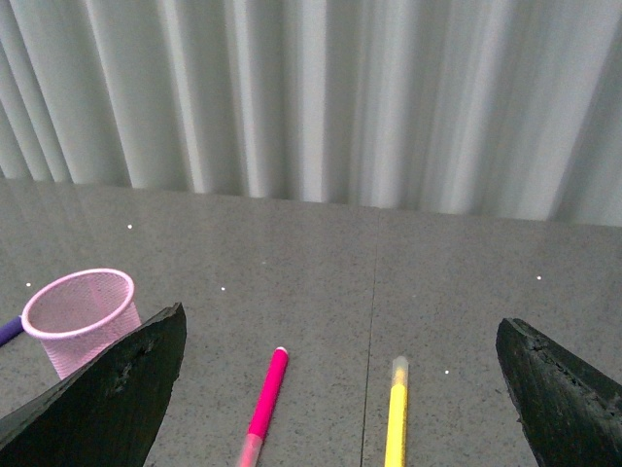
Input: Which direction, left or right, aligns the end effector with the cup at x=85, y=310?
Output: My answer: left.
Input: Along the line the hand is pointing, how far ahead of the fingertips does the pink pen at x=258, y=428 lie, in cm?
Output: About 12.5 cm, forward only.
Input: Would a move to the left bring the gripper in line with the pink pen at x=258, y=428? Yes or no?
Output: yes
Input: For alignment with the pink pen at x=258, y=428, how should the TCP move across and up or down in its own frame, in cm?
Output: Shift 5.3 cm to the left and 23.2 cm down.
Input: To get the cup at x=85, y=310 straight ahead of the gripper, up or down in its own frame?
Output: In the gripper's own frame, pointing straight at the cup at x=85, y=310 requires the gripper to move down.
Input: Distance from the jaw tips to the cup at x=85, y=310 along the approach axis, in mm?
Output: 215 mm from the fingertips.
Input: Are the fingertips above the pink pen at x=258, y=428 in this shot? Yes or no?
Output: Yes.
